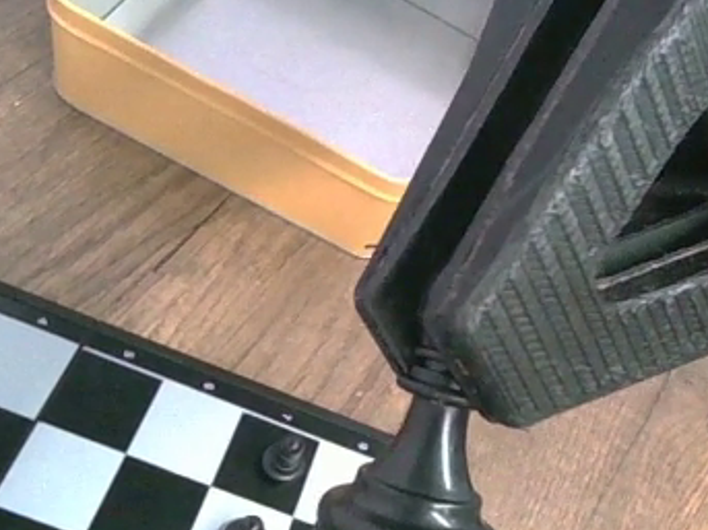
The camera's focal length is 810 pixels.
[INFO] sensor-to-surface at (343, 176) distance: 344 mm
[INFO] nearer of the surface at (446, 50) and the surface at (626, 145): The surface at (626, 145)
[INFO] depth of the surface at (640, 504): 348 mm
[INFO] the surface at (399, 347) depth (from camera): 86 mm
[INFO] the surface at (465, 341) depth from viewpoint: 73 mm
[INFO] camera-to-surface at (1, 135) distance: 370 mm
